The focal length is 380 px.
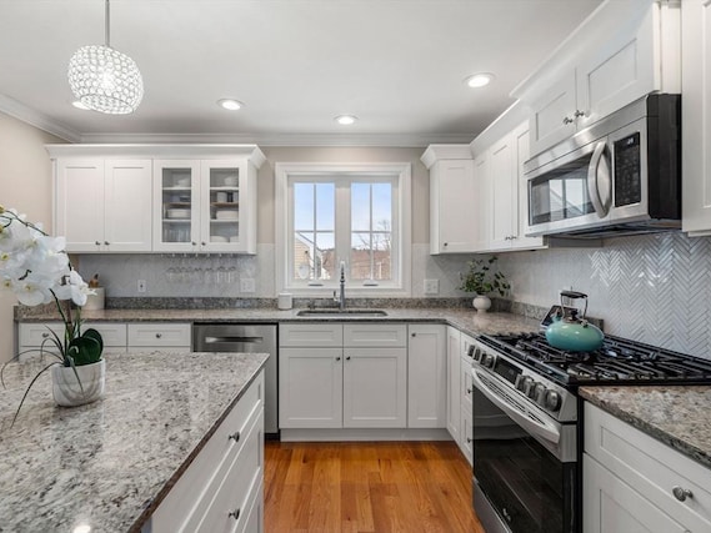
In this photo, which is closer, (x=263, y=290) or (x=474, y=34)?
(x=474, y=34)

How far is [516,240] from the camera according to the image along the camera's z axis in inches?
93.9

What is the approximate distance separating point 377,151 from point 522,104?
4.78 feet

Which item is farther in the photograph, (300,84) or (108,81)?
(300,84)

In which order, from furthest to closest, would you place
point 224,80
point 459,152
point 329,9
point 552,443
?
point 459,152 > point 224,80 > point 329,9 > point 552,443

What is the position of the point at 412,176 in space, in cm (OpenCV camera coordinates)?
(52, -81, 340)

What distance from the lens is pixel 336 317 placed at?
110 inches

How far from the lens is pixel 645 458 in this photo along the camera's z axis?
1019 millimetres

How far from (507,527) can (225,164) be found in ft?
9.73

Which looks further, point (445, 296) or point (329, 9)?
point (445, 296)

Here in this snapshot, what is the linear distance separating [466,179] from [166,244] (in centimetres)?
249

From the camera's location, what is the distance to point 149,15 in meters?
1.76

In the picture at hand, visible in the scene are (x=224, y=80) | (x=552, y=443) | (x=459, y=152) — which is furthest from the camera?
(x=459, y=152)

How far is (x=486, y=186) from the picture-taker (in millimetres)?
2819

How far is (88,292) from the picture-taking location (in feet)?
3.29

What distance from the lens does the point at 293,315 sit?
2.92 metres

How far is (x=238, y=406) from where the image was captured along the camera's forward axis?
126 centimetres

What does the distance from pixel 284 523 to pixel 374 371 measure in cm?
113

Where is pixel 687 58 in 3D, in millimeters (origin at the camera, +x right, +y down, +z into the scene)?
(1068, -671, 1225)

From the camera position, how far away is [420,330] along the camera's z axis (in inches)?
110

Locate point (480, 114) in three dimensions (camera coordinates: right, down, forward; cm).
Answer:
(96, -118, 291)

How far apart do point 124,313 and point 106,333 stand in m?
0.25

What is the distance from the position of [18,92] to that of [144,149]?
799 mm
